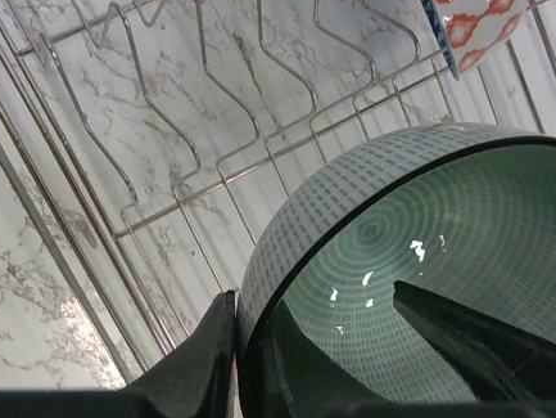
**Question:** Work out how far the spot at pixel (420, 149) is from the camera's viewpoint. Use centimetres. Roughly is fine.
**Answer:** 11 centimetres

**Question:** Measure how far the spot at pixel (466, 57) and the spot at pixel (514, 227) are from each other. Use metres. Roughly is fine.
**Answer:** 0.12 metres

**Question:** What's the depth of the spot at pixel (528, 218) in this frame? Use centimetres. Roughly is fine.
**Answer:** 15 centimetres

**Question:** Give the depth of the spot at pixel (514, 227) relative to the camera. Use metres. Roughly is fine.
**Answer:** 0.16 metres

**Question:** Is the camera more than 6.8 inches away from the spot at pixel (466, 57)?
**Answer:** yes

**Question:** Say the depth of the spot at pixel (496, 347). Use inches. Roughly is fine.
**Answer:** 4 inches

